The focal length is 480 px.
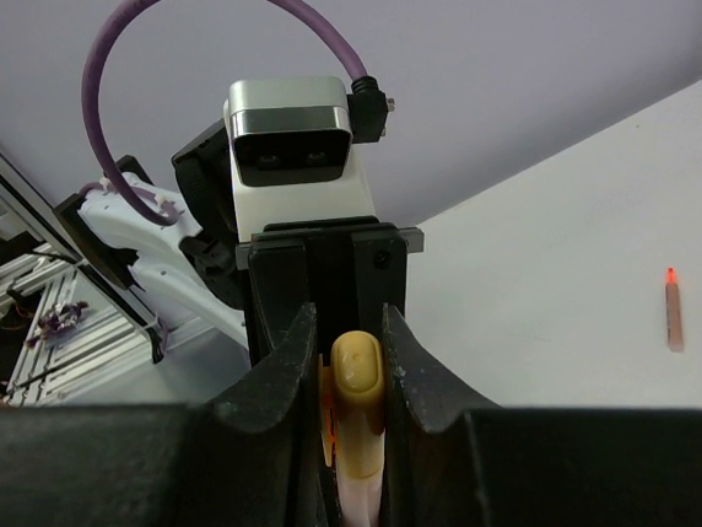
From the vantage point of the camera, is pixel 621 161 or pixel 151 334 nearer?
pixel 621 161

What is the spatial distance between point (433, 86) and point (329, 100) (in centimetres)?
57.0

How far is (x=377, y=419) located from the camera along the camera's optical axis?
0.117 meters

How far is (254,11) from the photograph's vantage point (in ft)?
1.838

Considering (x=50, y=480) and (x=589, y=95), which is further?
(x=589, y=95)

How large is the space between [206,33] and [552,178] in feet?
1.665

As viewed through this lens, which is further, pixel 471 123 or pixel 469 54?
pixel 471 123

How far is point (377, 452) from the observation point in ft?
0.413

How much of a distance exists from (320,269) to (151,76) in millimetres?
496

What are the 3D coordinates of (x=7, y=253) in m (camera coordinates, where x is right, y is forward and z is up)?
(-0.838, 1.177, 0.024)

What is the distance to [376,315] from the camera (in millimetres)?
188

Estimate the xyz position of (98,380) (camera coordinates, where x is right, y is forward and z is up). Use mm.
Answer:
(-389, 747, -180)

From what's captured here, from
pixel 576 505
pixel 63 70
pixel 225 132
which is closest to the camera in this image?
pixel 576 505

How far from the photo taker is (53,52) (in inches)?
20.71

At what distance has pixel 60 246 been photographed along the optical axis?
624 millimetres

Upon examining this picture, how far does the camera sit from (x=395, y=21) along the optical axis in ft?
2.021

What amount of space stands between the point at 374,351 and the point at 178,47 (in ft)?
1.840

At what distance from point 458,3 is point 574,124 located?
0.304m

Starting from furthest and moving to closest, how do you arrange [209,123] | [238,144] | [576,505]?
[209,123] → [238,144] → [576,505]

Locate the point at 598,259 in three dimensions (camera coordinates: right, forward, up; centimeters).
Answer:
(29.3, 56.0, 0.4)

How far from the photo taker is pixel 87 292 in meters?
0.938

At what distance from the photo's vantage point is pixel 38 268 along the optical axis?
1074mm

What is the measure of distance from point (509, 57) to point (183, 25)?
1.472ft
